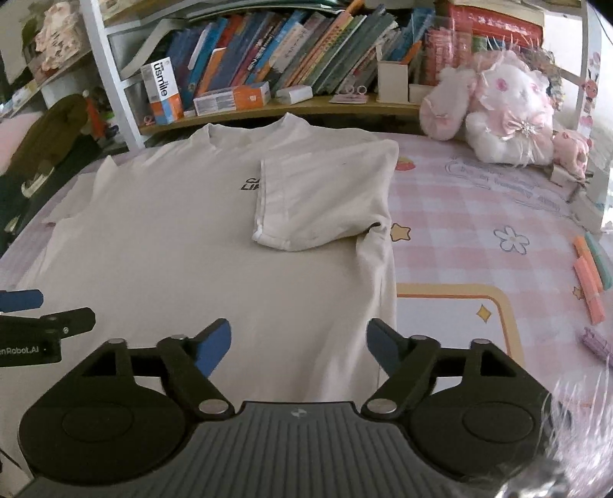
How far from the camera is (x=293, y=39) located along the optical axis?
414mm

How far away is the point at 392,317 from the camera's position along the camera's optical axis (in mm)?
192

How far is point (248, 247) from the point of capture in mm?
266

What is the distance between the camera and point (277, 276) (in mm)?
236

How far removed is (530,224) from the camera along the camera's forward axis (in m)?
0.238

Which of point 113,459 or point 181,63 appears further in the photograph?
point 181,63

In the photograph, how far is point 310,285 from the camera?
0.737ft

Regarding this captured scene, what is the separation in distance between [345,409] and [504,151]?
1.298 feet

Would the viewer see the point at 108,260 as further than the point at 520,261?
Yes

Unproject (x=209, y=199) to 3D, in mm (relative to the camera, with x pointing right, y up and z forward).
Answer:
(-106, 70, 337)

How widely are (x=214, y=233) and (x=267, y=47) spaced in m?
0.385

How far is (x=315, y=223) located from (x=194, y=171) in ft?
0.787

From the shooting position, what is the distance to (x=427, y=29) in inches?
12.98

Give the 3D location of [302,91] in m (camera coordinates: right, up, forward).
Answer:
(0.011, 0.291, 0.448)

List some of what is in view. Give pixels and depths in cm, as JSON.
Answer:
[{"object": "white T-shirt", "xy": [184, 237], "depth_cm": 29.1}]

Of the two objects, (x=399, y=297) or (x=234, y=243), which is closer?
(x=399, y=297)

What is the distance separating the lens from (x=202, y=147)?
451 millimetres

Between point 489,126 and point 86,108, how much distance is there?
2.710 ft
